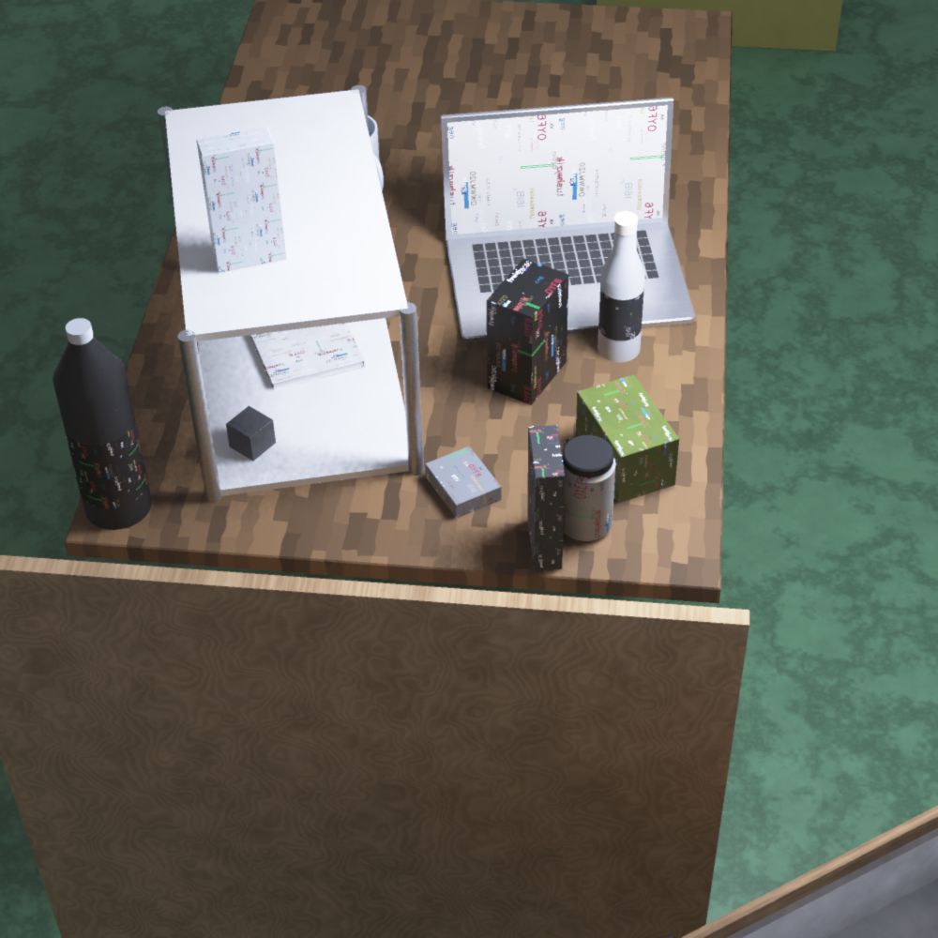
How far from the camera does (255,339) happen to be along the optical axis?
2.605 meters

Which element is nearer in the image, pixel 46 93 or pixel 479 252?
pixel 479 252

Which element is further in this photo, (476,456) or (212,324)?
(476,456)

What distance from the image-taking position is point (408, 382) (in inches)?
91.59

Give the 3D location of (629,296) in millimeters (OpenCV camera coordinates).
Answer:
(219, -234, 2510)

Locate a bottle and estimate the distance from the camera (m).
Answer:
[621, 295], 2.506 m

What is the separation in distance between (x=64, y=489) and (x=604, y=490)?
1369 mm

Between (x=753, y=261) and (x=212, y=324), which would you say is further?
(x=753, y=261)

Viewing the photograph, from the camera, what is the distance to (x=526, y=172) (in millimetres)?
2713

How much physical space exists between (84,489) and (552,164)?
2.796 ft

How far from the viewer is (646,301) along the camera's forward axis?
2.666m

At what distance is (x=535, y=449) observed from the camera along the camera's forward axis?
88.11 inches

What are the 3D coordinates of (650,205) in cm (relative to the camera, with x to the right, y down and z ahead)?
(27.2, -39.5, 277.3)

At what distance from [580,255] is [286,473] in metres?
0.600

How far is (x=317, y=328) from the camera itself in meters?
2.618

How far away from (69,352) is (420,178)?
0.858 metres

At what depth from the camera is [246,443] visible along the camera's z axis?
243.7cm

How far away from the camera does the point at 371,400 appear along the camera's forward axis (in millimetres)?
2531
